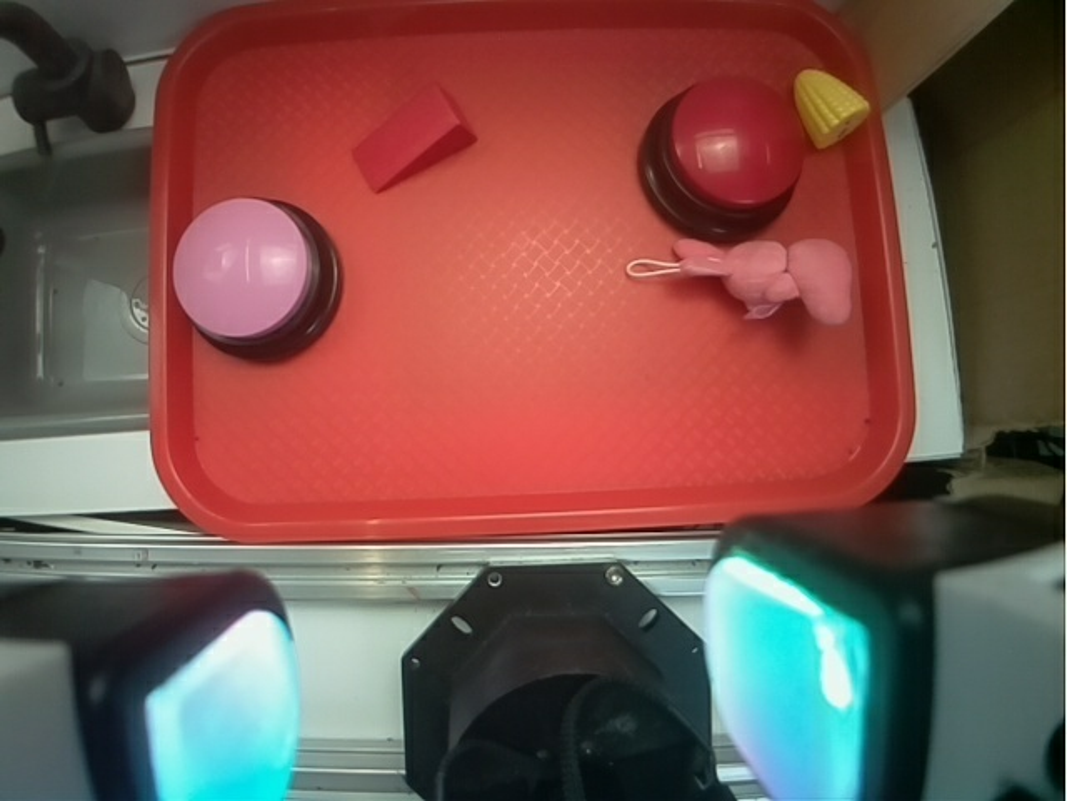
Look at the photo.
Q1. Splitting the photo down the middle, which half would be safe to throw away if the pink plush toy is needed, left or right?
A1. left

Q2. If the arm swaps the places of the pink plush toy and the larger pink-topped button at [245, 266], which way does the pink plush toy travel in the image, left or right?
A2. left

